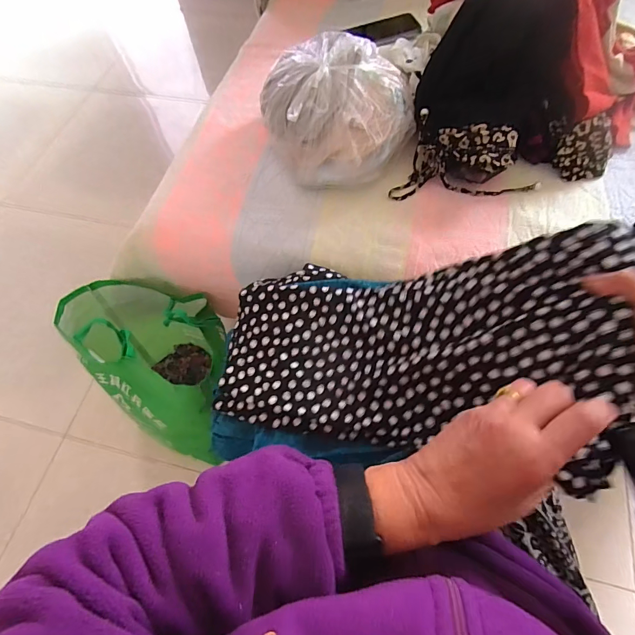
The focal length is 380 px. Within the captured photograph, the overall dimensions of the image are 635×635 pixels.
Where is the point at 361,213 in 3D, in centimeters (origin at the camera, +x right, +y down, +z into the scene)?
(6.3, -14.9, 54.6)

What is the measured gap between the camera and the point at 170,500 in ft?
0.787

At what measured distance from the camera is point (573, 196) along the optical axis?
53.9 centimetres

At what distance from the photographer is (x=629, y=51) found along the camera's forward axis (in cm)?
53.3

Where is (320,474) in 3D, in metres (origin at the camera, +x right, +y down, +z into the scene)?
(0.002, 0.108, 0.263)

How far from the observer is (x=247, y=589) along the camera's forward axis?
21.7cm

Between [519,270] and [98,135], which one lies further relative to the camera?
[98,135]

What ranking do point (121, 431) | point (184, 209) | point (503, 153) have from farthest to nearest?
point (121, 431) > point (184, 209) > point (503, 153)

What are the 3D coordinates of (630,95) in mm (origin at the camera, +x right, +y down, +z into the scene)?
(465, -329, 565)

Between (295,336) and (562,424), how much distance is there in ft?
0.849

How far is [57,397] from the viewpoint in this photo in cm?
96.0

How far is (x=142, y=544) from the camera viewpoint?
0.729 ft

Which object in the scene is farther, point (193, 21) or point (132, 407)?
point (193, 21)

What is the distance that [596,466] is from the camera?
0.266 meters

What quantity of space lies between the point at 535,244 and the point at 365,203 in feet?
0.868

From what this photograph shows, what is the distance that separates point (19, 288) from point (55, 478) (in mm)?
586

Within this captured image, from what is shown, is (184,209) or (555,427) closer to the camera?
(555,427)

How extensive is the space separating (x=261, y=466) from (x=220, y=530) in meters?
0.043

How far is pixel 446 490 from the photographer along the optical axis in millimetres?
245

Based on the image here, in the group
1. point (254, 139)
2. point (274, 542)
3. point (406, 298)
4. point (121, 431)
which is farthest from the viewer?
point (121, 431)

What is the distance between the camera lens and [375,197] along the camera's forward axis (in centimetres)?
55.2

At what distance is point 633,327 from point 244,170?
0.540 metres

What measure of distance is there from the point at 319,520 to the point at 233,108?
69.6 centimetres
